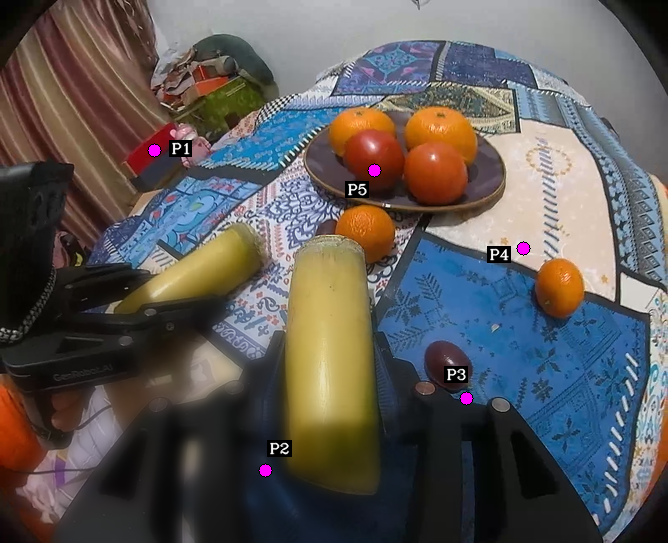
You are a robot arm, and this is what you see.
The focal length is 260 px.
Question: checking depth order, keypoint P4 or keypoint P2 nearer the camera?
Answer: keypoint P2

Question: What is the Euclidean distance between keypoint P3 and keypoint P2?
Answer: roughly 10.3 cm

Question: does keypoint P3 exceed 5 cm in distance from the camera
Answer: yes

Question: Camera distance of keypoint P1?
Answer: roughly 78.3 cm

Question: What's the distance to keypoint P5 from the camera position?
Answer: roughly 17.3 cm

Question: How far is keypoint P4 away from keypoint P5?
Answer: roughly 12.2 cm

